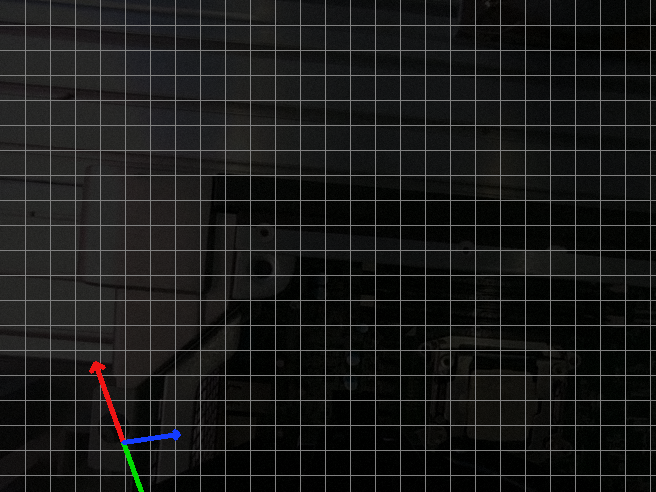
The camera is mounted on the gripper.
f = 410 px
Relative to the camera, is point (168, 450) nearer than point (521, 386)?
yes
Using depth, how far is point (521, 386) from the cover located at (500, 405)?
roughly 1.7 centimetres
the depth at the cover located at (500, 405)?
Depth: 24.3 centimetres.
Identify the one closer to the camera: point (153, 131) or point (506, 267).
Point (506, 267), it seems.
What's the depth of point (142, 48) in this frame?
26.8 centimetres.
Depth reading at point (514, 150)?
Its depth is about 27.9 centimetres.
